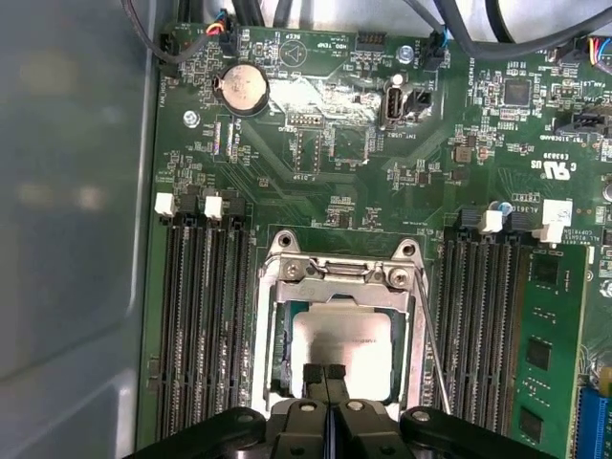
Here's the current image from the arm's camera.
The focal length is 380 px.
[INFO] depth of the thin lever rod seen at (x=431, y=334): 7 inches
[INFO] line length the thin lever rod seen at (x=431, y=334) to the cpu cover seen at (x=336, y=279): 2 inches
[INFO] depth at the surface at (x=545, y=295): 6 inches
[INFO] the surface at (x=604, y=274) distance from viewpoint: 7 inches
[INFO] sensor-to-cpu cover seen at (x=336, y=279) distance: 7 inches
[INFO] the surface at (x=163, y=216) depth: 6 inches
